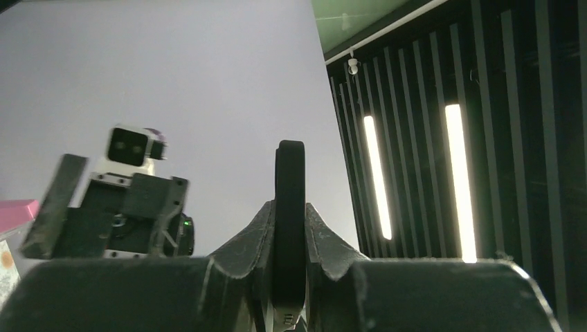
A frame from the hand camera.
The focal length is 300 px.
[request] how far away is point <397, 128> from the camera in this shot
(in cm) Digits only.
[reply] 244.2
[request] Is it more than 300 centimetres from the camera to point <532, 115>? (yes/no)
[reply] no
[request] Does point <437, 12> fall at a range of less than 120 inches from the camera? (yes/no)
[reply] yes
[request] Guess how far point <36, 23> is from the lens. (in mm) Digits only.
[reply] 713
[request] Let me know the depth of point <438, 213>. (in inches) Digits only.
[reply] 88.1
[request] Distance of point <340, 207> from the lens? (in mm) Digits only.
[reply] 1030
